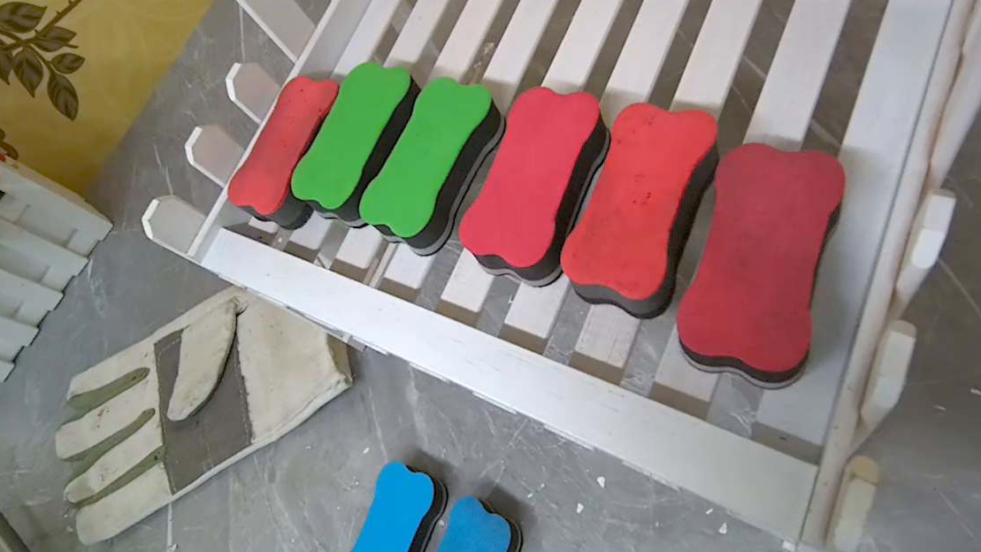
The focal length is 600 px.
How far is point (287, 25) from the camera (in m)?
0.305
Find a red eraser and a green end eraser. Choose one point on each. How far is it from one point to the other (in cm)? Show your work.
Red eraser: pixel (743, 322), depth ≈ 18.3 cm
Green end eraser: pixel (348, 153), depth ≈ 26.9 cm
Difference in the image plane ≈ 15.8 cm
Depth difference = 26.9 − 18.3 = 8.6 cm
Total distance = √(difference in the image plane² + depth difference²) = √(15.8² + 8.6²) = 18.0 cm
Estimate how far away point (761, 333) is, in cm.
18.0
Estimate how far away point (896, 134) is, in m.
0.205
